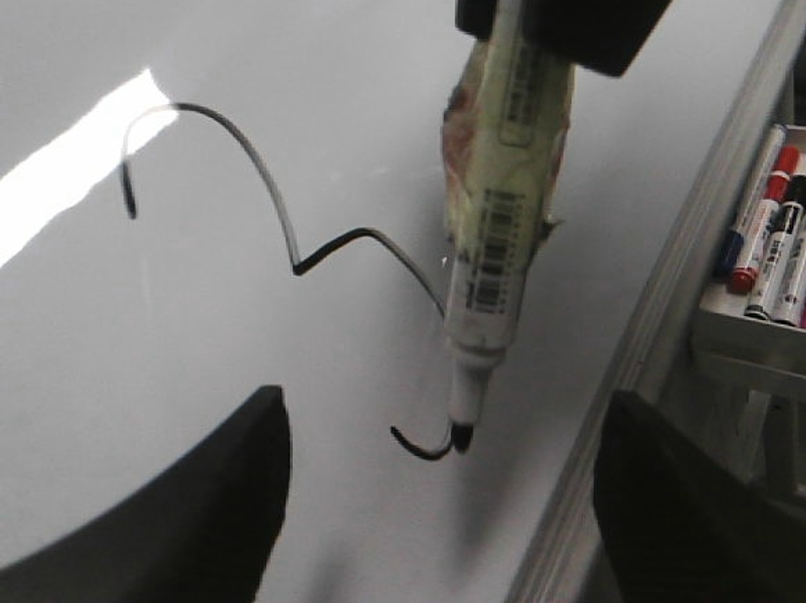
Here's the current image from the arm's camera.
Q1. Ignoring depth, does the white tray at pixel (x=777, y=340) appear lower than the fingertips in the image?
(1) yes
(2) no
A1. 2

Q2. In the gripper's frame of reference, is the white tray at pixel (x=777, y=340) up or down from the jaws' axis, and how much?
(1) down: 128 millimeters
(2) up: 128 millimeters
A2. 1

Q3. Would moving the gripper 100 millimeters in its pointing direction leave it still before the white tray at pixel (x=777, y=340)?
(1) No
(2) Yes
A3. 2

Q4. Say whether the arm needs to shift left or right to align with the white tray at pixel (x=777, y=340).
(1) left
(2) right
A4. 2

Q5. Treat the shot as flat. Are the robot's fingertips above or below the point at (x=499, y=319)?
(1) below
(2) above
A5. 1

